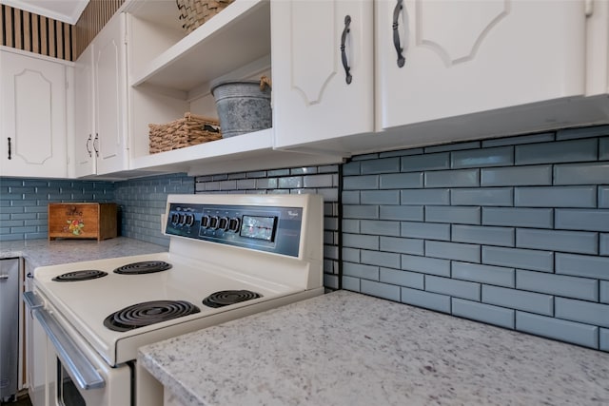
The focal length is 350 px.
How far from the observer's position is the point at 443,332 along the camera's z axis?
79cm

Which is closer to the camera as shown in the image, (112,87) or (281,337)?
(281,337)

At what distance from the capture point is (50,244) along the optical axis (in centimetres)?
233

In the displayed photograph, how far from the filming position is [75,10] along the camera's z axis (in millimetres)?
2467

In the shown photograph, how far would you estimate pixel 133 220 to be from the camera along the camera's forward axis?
8.54 feet

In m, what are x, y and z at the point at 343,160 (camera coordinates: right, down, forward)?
(0.13, -0.14, 1.13)

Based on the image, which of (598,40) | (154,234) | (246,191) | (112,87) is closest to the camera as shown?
(598,40)

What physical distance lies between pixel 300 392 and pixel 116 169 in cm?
166

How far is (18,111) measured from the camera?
228 centimetres

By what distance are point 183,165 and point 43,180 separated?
5.71ft

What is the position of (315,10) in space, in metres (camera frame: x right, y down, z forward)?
(0.02, -0.43, 0.78)

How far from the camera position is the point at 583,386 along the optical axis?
1.83ft

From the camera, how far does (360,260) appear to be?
112 cm

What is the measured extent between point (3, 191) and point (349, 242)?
8.82 ft

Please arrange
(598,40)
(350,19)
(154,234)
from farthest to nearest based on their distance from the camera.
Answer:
(154,234) > (350,19) > (598,40)

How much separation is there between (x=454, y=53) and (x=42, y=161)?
272 cm

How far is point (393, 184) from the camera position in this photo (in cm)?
102

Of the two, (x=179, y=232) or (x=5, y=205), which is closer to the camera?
(x=179, y=232)

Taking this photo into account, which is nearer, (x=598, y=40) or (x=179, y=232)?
(x=598, y=40)

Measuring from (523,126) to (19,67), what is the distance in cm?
291

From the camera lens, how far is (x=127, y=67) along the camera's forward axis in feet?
5.62

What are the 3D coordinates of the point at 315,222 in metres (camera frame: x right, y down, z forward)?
(0.03, 0.06, 1.10)

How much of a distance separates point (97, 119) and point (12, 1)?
3.87 ft
